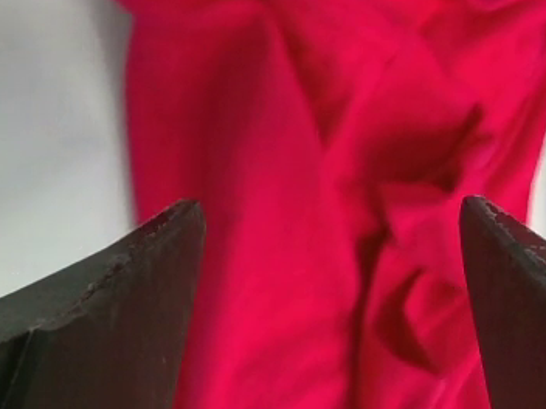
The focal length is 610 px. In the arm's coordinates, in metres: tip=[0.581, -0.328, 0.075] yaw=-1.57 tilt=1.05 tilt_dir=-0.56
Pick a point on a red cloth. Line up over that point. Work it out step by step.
Red cloth: at (328, 87)
Spot straight below the gripper: (241, 198)
Error right in the picture: about 0.030 m
Error up in the picture: about 0.033 m
Picture right, in the arm's axes = (cos(yaw), sin(yaw)) = (cos(-1.57), sin(-1.57)) = (0.001, -1.000)
Picture up, in the arm's axes = (-sin(yaw), cos(yaw)) = (1.000, 0.001)
Move = error right * picture right + error up * picture up = 0.030 * (0.001, -1.000) + 0.033 * (1.000, 0.001) = (0.033, -0.030) m
Target = tip + move = (0.581, -0.328) + (0.033, -0.030) = (0.614, -0.358) m
Length of the move = sqrt(0.033^2 + (-0.030)^2) = 0.045 m
Lined up to begin with (within 0.02 m)? 0.045 >= 0.02, so no
